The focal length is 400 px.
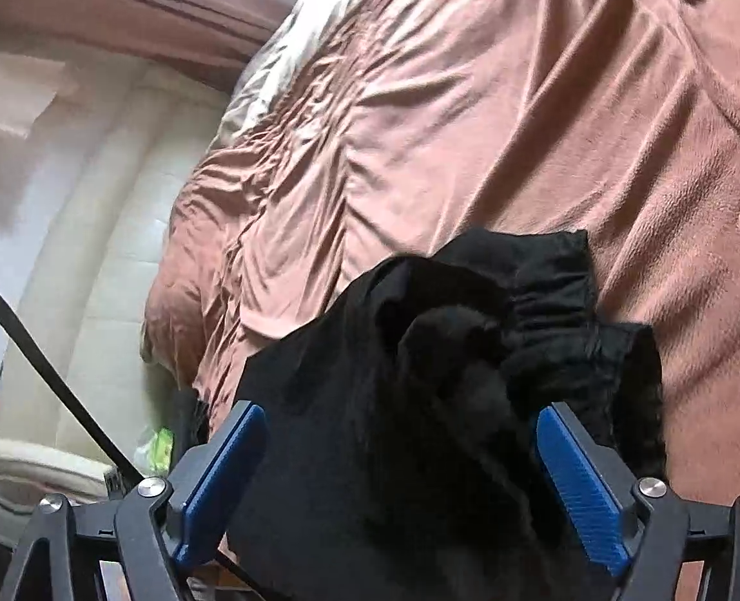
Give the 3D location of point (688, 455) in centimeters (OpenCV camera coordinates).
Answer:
(15.9, 7.9, 14.8)

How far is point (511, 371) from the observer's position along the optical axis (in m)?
0.199

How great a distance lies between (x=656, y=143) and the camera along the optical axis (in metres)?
0.188

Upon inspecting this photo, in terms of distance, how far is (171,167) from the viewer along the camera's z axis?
1.225 meters

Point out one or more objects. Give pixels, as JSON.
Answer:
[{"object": "bunched waistband", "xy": [541, 315]}]

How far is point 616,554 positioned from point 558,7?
0.396 metres

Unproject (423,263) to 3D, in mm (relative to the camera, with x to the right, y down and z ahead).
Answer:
(30, -21, 228)

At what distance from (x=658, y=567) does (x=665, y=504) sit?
0.063 ft

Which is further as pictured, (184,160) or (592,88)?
(184,160)

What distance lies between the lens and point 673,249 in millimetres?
179

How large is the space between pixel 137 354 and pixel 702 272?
120.8cm

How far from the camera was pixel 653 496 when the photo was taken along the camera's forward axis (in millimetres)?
65

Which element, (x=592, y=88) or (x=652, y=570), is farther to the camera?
(x=592, y=88)

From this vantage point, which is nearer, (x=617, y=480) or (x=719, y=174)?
(x=617, y=480)

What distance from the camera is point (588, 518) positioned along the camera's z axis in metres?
0.077

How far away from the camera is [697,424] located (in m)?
0.149

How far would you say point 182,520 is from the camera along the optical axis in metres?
0.069

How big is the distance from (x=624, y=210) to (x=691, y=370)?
103 mm
